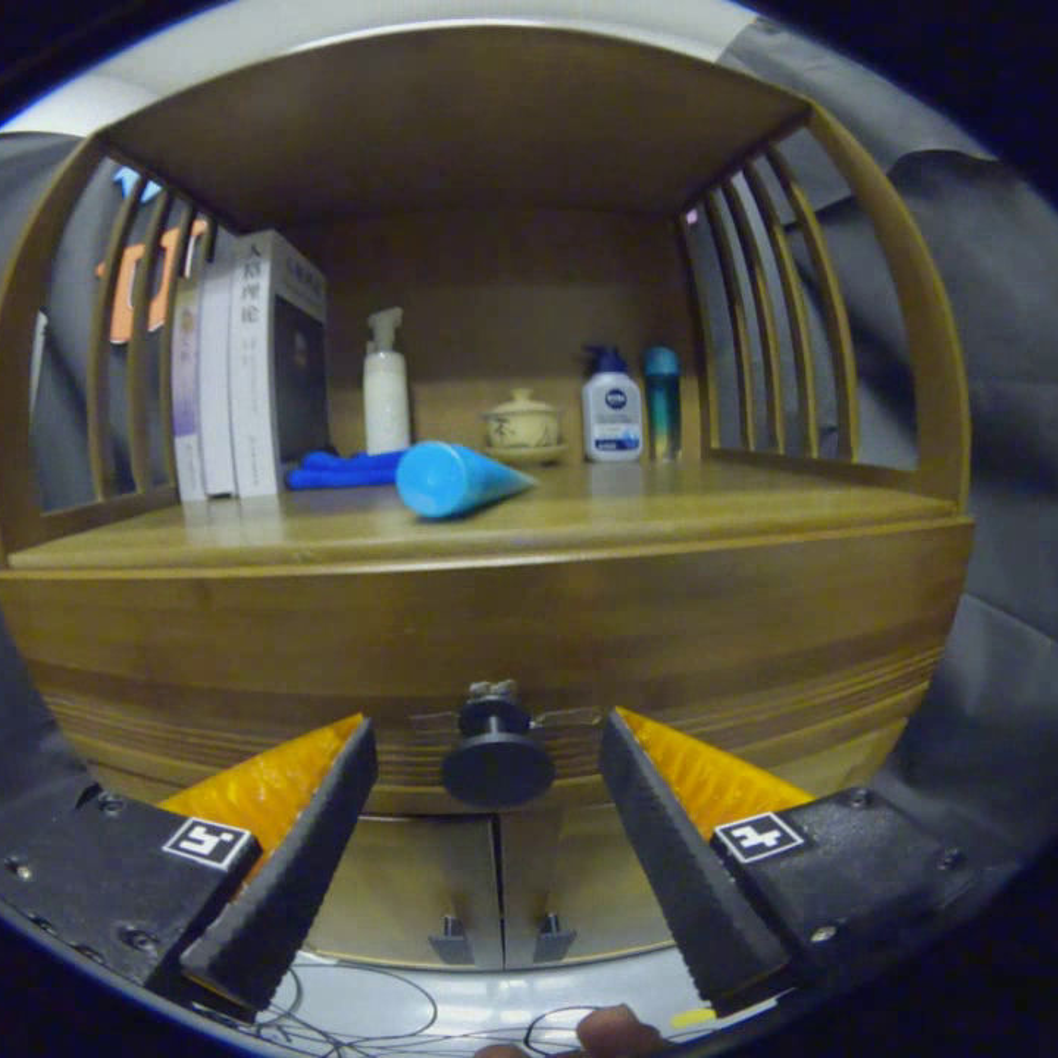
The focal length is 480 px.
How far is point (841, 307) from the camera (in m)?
0.235
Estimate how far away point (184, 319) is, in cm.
33.8
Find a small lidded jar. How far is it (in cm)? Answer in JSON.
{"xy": [522, 423], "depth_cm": 51.0}
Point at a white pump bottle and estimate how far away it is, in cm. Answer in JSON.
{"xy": [385, 385], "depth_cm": 50.5}
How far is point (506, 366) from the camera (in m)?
0.560
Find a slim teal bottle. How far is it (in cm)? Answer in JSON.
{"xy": [661, 397], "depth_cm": 54.8}
